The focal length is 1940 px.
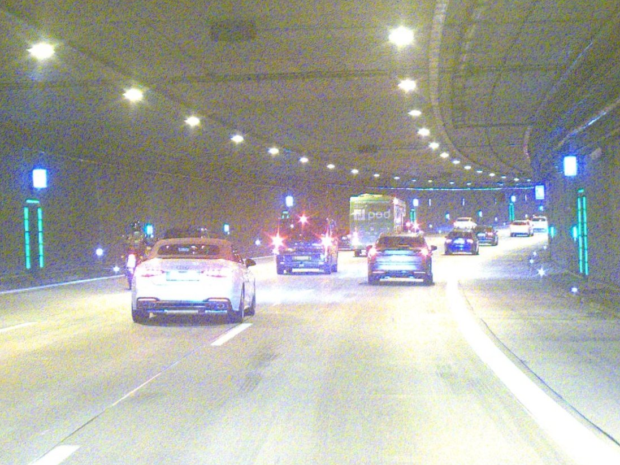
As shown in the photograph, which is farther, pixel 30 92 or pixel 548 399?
pixel 30 92

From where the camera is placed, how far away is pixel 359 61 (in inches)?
1650

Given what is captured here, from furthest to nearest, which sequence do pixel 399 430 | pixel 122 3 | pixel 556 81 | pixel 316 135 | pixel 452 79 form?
pixel 316 135 > pixel 556 81 > pixel 452 79 > pixel 122 3 > pixel 399 430

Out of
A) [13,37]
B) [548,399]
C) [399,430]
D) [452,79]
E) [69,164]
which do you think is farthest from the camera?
[69,164]

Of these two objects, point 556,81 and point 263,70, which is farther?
point 556,81

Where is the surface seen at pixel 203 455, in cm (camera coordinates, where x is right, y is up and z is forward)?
(-71, -148, 1295)

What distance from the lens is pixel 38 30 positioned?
111 feet

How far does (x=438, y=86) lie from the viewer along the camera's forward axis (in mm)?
49604

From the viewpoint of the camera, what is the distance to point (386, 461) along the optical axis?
41.6ft

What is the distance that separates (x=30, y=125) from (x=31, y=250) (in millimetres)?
3567

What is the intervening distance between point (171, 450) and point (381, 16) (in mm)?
20425

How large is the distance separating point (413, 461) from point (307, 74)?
33.2 m

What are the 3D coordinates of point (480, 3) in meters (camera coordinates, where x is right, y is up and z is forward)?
(2.77, 3.70, 31.47)

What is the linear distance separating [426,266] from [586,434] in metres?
38.2

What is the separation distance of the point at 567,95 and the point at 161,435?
39.8 m

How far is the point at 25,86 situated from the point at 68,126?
12.7 meters

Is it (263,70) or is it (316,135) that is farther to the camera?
(316,135)

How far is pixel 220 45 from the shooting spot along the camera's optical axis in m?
37.6

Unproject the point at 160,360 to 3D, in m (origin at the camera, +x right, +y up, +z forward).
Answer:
(-1.71, -1.45, 22.09)

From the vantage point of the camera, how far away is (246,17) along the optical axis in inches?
1291

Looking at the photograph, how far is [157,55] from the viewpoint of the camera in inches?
1528

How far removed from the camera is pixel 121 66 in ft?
130

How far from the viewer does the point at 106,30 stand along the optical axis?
34.1m
